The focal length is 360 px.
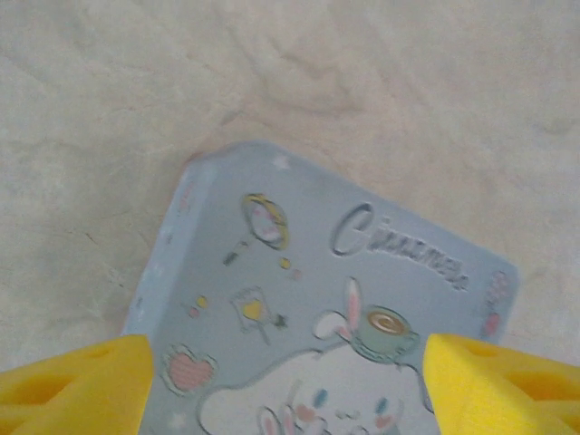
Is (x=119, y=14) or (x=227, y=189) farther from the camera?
(x=119, y=14)

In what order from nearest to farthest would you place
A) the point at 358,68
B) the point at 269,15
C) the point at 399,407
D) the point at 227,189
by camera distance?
the point at 227,189
the point at 399,407
the point at 269,15
the point at 358,68

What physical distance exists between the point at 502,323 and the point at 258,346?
13.8 centimetres

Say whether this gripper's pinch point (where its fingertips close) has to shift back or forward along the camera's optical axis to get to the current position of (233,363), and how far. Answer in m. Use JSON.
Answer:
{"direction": "forward", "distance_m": 0.028}

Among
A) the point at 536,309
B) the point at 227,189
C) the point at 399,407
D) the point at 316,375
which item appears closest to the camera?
the point at 227,189

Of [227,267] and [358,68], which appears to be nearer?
[227,267]

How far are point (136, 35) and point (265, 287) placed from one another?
0.13m

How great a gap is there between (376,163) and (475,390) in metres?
0.18

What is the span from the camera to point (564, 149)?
1.051 feet

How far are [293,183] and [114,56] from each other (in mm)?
107

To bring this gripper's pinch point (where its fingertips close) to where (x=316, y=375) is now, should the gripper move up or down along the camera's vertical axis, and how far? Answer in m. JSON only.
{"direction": "down", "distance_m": 0.026}

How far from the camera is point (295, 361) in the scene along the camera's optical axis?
13.2 cm

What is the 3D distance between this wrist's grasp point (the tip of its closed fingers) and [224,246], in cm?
3.9

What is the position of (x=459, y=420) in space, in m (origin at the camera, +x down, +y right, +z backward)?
(0.044, 0.038, -0.077)

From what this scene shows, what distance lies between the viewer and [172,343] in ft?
0.36

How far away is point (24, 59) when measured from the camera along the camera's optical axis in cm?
14.5

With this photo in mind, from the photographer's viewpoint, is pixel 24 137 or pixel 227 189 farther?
pixel 24 137

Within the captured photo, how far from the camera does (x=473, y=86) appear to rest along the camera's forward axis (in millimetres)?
259

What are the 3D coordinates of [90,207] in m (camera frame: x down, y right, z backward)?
(-0.005, -0.090, -0.163)

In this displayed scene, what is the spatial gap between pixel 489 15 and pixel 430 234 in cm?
20.6

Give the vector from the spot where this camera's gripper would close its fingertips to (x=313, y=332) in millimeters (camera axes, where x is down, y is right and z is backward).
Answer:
(7, 10, -41)

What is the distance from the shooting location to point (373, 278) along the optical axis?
142 mm

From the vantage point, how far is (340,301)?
13.7cm

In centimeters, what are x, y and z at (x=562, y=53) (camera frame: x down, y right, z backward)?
(-14.1, 23.6, -29.9)

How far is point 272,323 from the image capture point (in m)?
0.12

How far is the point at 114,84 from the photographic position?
0.16 m

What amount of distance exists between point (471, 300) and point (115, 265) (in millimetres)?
173
